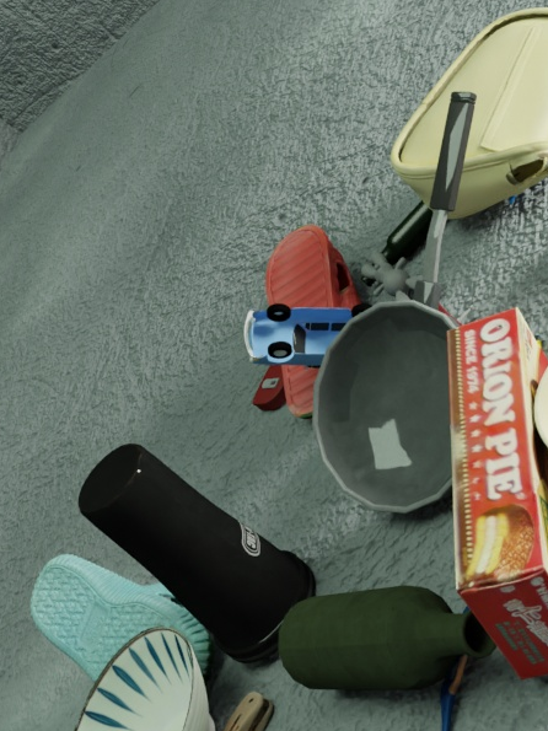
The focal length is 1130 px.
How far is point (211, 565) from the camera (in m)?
0.913
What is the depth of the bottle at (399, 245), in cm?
120.2
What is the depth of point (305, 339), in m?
1.083
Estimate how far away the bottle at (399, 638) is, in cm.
80.9
